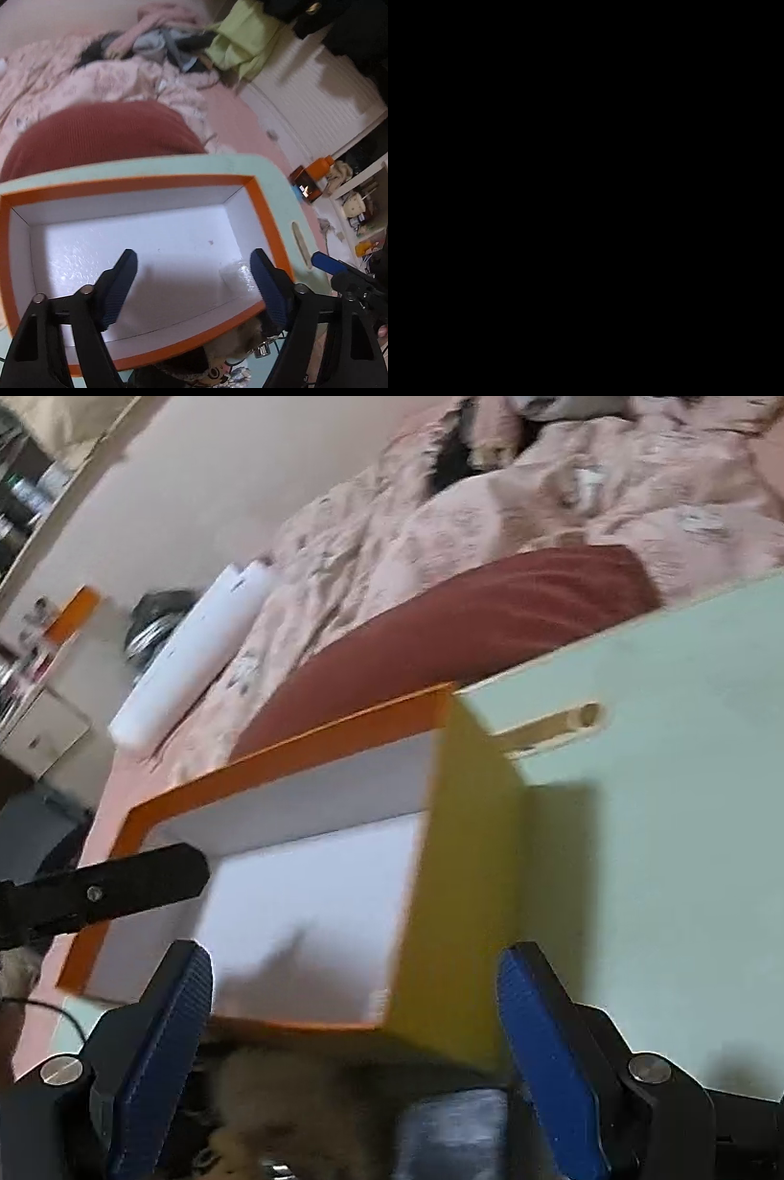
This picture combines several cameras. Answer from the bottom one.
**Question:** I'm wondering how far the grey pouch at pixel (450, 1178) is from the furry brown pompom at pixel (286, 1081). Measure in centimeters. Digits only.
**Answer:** 7.0

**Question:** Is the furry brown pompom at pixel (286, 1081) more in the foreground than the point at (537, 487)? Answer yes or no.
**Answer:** Yes

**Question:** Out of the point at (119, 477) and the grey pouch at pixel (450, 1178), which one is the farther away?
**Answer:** point at (119, 477)

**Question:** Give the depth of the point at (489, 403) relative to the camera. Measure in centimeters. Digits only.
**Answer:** 74.5

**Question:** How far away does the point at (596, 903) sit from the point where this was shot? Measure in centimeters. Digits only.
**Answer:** 20.7

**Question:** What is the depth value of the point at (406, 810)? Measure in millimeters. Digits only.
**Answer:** 292

